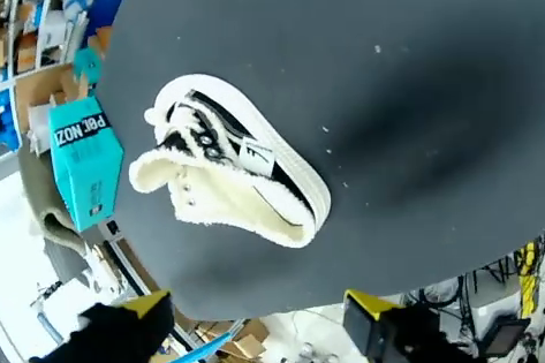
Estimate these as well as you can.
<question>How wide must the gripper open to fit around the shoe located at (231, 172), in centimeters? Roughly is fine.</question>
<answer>About 13cm across.</answer>
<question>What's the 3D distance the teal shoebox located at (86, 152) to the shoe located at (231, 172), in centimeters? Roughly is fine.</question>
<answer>My estimate is 44cm.</answer>
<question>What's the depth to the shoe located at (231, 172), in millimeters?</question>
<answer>Close to 204mm.</answer>
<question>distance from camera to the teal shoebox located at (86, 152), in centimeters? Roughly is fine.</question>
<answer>That's 44cm.</answer>
